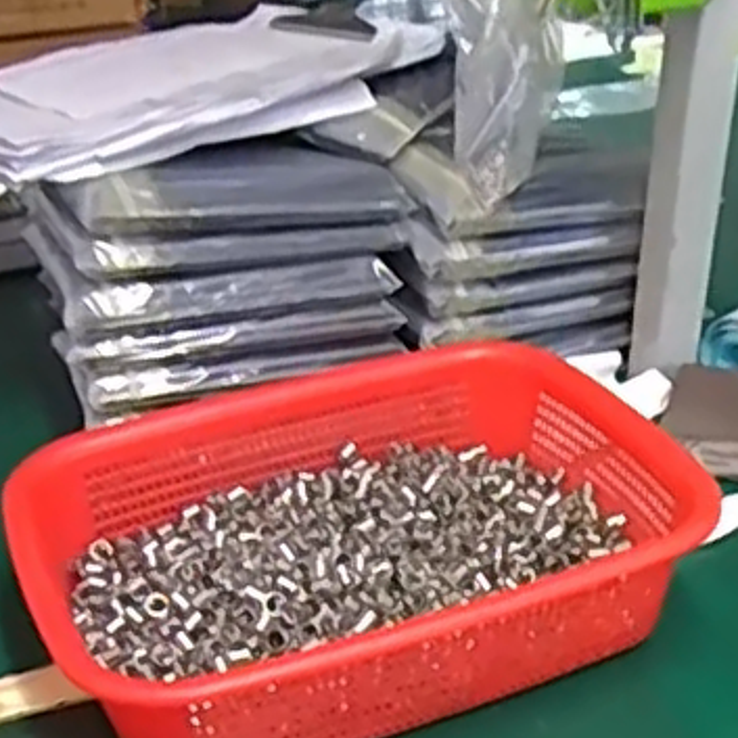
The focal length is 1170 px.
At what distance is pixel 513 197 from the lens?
2.250 feet

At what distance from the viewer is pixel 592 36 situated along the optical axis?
178.8 centimetres

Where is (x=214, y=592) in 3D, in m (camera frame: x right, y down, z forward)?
(-0.065, 0.094, 0.486)

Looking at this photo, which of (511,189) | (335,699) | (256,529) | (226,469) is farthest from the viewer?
(511,189)

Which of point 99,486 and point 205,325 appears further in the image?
point 205,325

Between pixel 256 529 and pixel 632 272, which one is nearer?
pixel 256 529

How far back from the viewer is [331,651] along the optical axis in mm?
420

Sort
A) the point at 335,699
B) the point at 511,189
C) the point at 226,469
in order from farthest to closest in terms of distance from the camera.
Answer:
the point at 511,189 → the point at 226,469 → the point at 335,699

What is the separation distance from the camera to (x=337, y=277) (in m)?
0.692

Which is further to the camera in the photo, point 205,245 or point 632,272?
point 632,272

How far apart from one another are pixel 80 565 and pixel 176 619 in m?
0.090

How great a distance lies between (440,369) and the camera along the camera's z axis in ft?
2.061

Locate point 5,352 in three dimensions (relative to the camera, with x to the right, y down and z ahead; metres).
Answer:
(-0.317, -0.013, 1.030)

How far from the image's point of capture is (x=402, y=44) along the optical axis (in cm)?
76.7

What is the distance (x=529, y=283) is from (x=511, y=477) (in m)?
0.159

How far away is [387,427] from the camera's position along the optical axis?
63.0cm

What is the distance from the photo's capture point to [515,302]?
2.354ft

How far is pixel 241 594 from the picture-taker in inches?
19.03

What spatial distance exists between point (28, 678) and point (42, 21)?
3.448 feet

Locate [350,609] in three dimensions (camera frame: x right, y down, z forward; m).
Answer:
(-0.008, 0.099, 0.476)

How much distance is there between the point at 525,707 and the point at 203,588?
0.146 m

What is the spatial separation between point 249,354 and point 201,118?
0.432 ft

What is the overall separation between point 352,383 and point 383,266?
106 millimetres
